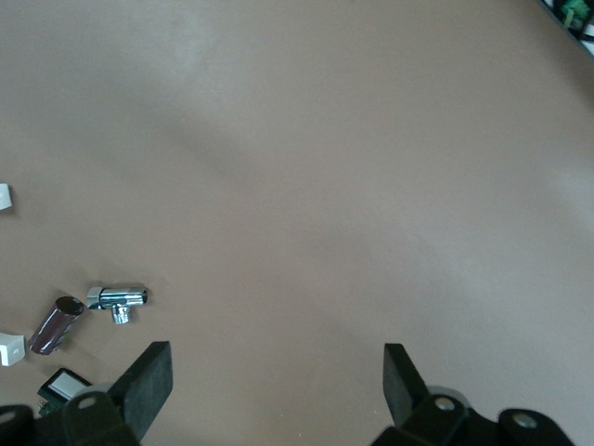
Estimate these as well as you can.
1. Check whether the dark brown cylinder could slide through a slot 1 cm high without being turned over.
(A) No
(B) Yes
(A) No
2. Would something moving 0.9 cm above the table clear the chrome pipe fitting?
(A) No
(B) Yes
(A) No
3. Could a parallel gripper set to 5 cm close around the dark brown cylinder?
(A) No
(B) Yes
(B) Yes
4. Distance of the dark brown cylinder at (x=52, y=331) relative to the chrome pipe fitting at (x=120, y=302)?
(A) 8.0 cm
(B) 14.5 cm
(A) 8.0 cm
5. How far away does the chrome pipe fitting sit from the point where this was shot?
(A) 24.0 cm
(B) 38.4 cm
(B) 38.4 cm
